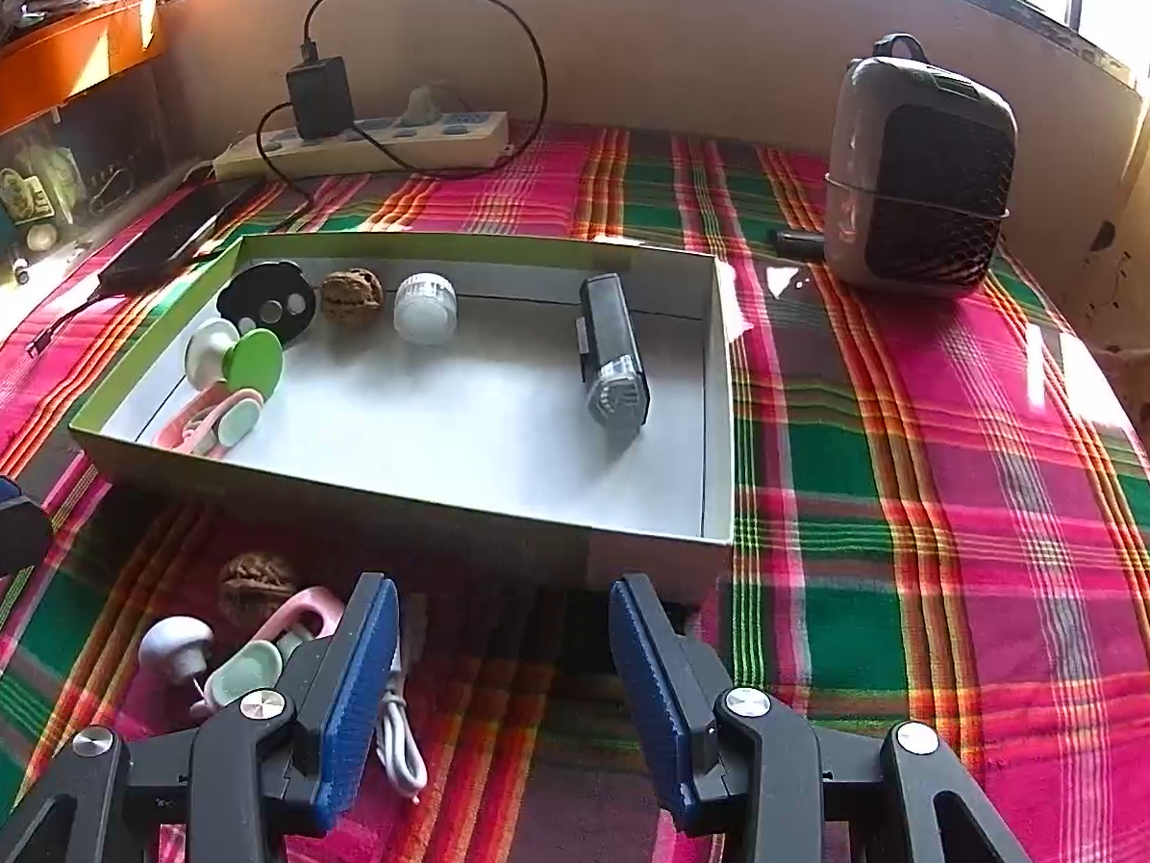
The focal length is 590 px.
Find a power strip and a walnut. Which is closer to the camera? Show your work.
Power strip: pixel (462, 140), depth ≈ 40.0 cm
Walnut: pixel (349, 292), depth ≈ 25.3 cm
Depths: 25.3 < 40.0
Answer: walnut
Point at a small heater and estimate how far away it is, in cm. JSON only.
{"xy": [921, 166], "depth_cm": 21.5}
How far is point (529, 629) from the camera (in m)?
0.17
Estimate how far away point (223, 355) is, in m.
0.23
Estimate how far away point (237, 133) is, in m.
0.54
